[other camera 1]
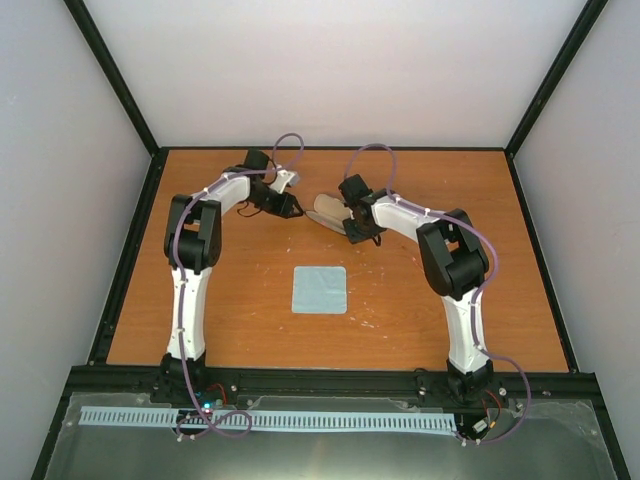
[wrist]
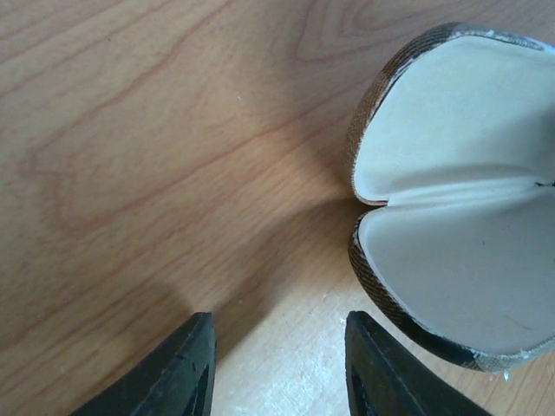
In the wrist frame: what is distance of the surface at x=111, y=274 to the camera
8.8 cm
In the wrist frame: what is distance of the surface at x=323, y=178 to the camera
12.2 cm
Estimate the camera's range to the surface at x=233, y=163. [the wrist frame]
10.6 cm
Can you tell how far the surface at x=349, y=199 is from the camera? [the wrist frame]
12.7 cm
